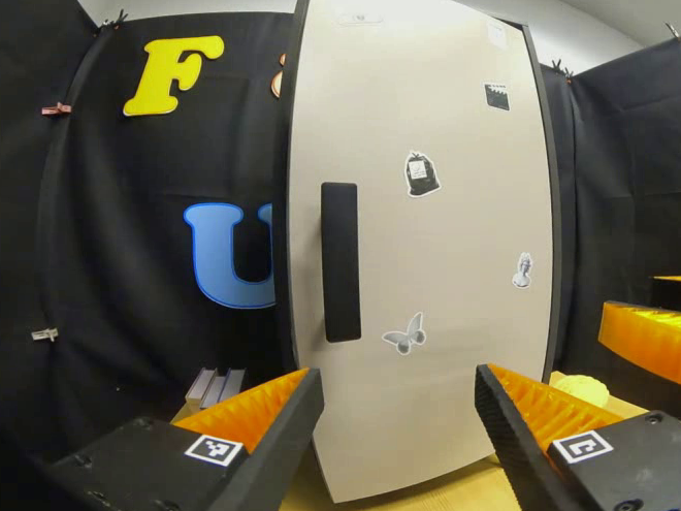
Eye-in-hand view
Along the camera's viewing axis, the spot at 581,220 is 107 centimeters out.
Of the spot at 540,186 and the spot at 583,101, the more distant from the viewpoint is the spot at 583,101.
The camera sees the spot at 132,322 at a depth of 79 centimeters.
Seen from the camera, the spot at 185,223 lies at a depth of 80 centimeters.
